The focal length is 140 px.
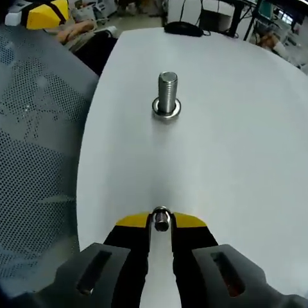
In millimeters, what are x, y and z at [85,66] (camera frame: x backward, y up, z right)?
(-197, 169, -132)

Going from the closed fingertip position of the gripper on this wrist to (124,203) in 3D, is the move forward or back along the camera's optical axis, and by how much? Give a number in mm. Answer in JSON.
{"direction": "forward", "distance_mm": 20}

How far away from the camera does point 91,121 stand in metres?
0.19

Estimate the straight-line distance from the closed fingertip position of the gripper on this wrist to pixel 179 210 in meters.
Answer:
0.02

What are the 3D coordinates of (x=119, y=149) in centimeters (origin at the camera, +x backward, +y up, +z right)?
(-16.9, 0.6, -4.4)

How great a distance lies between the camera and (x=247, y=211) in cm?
13.3

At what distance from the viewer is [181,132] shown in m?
0.17

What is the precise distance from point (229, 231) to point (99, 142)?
0.675ft

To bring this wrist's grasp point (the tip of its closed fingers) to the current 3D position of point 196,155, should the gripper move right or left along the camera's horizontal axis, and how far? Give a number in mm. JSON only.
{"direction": "right", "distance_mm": 41}

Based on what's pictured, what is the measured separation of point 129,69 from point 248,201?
0.959 feet

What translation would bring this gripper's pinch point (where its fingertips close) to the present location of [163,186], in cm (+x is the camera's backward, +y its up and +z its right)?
(-2.4, 1.8, 0.0)

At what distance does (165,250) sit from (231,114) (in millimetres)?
209

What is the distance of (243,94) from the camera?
189 mm

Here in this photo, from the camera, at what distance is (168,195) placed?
0.487 ft

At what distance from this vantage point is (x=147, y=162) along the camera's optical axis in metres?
0.16

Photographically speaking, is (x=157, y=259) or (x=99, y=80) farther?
(x=99, y=80)

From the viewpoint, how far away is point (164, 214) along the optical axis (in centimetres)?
12.0

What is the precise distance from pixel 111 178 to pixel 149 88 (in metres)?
0.15

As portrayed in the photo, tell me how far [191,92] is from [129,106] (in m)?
0.10

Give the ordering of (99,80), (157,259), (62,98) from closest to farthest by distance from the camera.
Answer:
(157,259)
(62,98)
(99,80)

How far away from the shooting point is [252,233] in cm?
12.2

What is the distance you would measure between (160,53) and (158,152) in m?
0.23

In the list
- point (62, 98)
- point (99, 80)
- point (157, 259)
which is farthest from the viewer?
point (99, 80)

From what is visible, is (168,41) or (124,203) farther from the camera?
(168,41)

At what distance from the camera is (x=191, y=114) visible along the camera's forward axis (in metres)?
0.18

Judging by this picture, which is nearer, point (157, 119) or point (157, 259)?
point (157, 259)

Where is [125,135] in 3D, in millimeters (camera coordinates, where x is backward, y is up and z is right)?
(-174, 24, -37)
